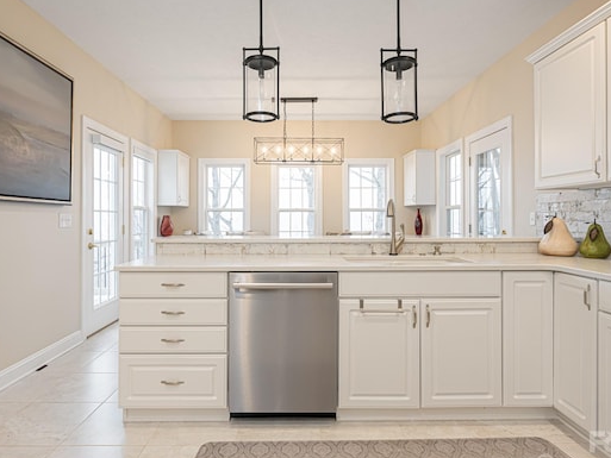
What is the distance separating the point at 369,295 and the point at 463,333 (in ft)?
1.80

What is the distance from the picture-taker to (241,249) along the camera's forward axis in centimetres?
269

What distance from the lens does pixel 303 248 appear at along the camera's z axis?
2688 millimetres

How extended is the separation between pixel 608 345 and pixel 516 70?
8.50ft

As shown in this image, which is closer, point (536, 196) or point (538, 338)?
point (538, 338)

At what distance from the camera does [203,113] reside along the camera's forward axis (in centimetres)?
586

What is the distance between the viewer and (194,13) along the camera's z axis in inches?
118

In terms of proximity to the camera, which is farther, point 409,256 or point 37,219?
point 37,219

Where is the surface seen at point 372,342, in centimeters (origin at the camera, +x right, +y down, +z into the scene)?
(36, 61, 217)

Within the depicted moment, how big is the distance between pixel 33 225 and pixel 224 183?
3.37 meters

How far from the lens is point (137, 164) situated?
5094 mm

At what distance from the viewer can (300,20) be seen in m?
3.07

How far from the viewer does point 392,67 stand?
2.29m

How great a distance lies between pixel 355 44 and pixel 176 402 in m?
3.04

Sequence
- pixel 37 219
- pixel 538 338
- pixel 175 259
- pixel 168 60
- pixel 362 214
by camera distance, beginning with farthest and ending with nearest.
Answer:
pixel 362 214
pixel 168 60
pixel 37 219
pixel 175 259
pixel 538 338

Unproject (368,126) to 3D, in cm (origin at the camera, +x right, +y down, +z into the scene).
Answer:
(98, -158, 609)

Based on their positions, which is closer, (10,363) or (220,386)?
(220,386)

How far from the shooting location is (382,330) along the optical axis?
2.17 meters

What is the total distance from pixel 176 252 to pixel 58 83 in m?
1.78

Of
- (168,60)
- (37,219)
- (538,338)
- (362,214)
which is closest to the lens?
(538,338)

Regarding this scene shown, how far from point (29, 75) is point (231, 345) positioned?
7.85 feet

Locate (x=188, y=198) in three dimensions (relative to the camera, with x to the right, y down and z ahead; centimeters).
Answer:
(-176, -48, 622)

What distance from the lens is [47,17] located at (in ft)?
10.3
